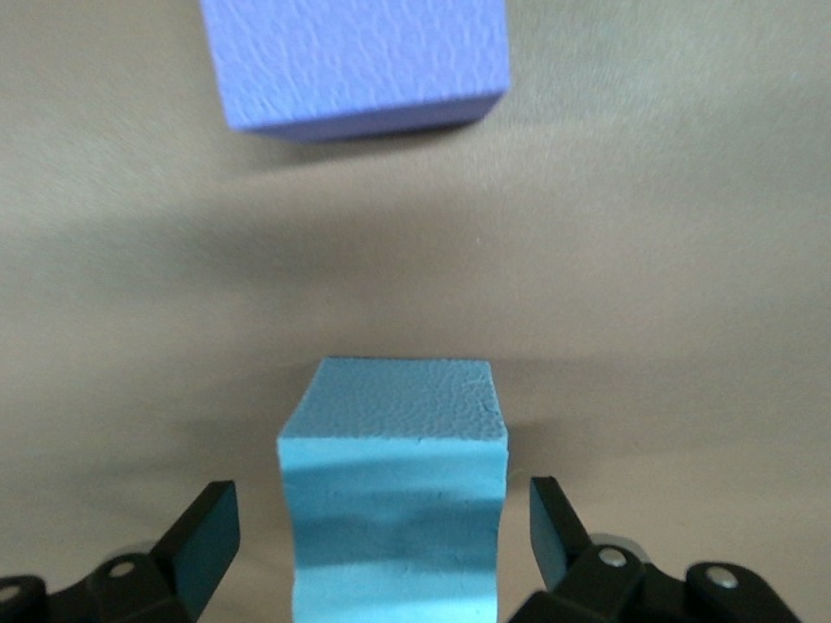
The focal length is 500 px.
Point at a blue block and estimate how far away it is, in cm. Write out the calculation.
Location: (309, 70)
Edges: (216, 70), (508, 70)
Size in pixels = 508 - 216 = 292 px
Actual size ≈ 5.9 cm
Distance from the camera = focal length × actual size / size in pixels = 500 × 5.9 / 292 = 10.1 cm
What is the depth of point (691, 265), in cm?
16.8
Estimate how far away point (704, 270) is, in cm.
16.9
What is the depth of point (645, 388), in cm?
18.1
